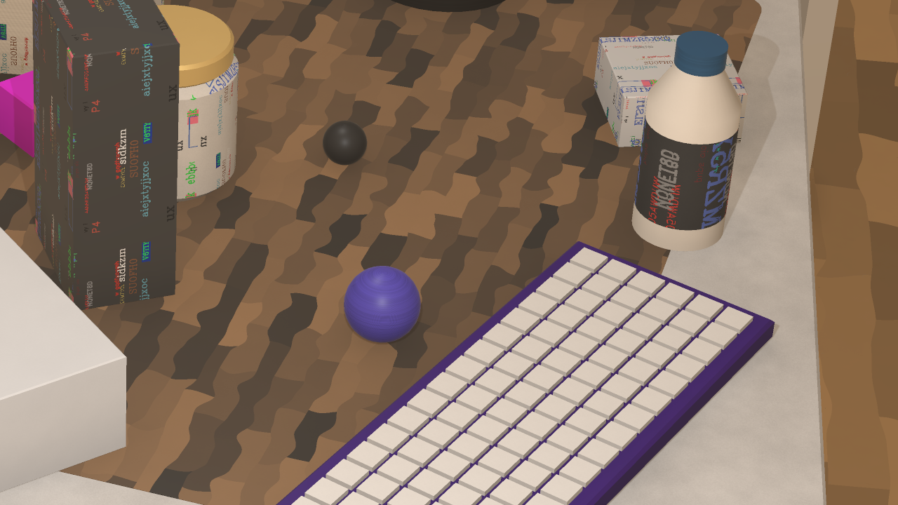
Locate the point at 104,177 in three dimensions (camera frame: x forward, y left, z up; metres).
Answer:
(1.573, 0.187, 0.041)

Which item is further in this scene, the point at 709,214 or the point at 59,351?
the point at 709,214

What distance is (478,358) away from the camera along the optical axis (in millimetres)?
1578

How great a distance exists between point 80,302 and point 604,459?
31.5 cm

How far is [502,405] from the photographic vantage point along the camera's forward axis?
1544 mm

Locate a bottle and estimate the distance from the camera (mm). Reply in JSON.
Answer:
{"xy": [687, 148], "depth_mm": 1668}

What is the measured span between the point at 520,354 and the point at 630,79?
0.28m

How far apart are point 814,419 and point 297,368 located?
28.5 cm

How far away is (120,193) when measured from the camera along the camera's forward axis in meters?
1.58

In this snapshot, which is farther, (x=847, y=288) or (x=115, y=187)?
(x=847, y=288)

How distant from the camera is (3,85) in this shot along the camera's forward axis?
1.74 meters

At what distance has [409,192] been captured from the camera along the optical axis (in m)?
1.74

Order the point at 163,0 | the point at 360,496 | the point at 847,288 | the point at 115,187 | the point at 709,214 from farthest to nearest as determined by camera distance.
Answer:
1. the point at 847,288
2. the point at 163,0
3. the point at 709,214
4. the point at 115,187
5. the point at 360,496

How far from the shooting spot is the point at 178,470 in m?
1.51

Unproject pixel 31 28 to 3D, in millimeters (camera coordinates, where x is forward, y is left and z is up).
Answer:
(1800, 260, 140)

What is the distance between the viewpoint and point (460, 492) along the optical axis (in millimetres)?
1482

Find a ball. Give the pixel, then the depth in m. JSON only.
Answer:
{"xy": [382, 304], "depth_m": 1.584}

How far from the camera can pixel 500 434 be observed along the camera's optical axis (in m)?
1.52

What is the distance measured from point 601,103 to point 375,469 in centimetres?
42.1
